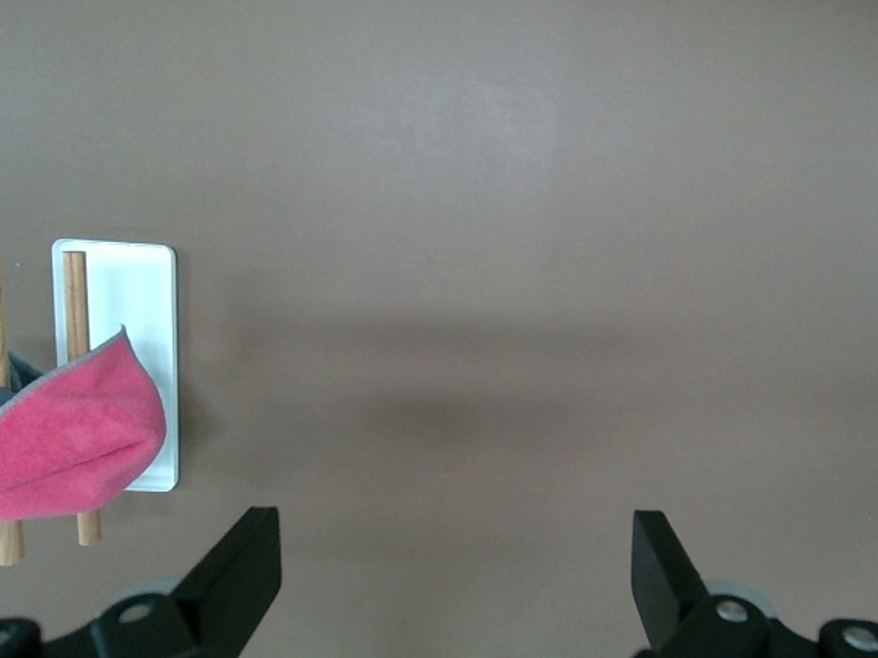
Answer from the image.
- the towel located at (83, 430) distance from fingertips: 0.410 m.
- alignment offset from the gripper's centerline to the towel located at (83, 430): Left by 0.300 m, down by 0.064 m.
